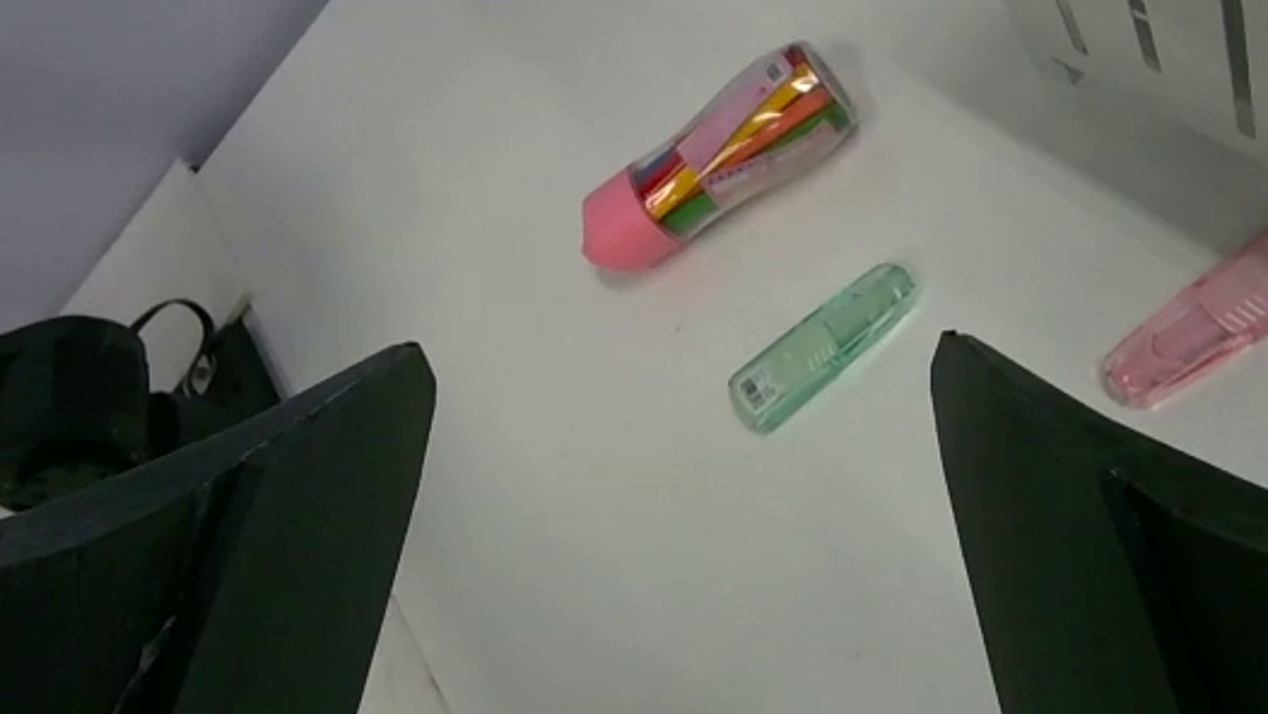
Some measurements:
Operator: How long is it, the mint green marker?
Robot: ~0.087 m
Operator: Find the true width of the mint green marker.
Robot: ~0.025 m
Operator: Please report the distance between the lens and the mint green marker.
Robot: ~0.369 m
